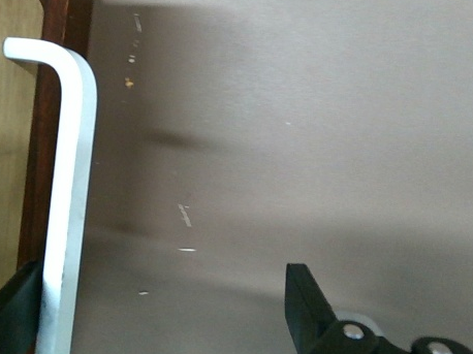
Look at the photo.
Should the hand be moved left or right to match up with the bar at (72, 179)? Left.
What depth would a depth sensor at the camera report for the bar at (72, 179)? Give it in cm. 13.8 centimetres.
